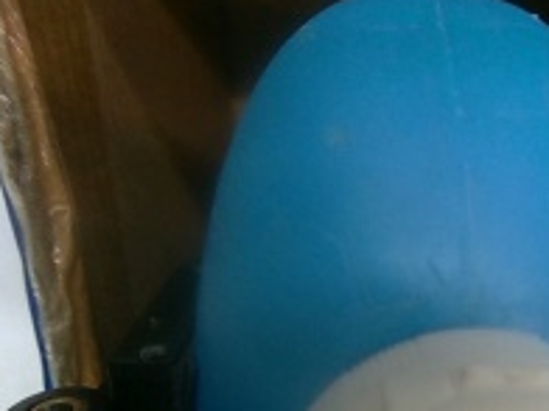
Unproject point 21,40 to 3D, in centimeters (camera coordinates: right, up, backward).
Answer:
(-3.1, 2.0, -8.0)

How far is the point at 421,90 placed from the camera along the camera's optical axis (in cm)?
7.6

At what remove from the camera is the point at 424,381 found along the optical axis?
5.8cm

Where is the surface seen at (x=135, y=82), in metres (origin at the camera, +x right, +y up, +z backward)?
(-0.021, 0.019, -0.100)

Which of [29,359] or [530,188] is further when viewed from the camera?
[29,359]

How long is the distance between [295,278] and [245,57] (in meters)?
0.170

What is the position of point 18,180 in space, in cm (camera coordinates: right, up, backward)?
(-3.2, 0.3, -8.0)

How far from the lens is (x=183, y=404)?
78mm

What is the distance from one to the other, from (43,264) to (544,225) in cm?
6.4

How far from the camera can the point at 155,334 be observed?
0.271 feet

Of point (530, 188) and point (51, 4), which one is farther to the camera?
point (51, 4)

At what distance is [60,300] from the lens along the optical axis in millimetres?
84

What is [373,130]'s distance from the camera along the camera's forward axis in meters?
0.075

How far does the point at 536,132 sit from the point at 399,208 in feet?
0.066

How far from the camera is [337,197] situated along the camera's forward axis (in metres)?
0.074

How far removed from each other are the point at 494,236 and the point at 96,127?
6.4 centimetres

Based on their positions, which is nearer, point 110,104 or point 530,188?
point 530,188

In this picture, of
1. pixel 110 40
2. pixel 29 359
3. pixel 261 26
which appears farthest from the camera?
pixel 29 359

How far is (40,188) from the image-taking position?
8.1 centimetres

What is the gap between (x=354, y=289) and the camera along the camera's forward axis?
70mm

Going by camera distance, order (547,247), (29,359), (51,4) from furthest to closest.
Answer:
1. (29,359)
2. (51,4)
3. (547,247)
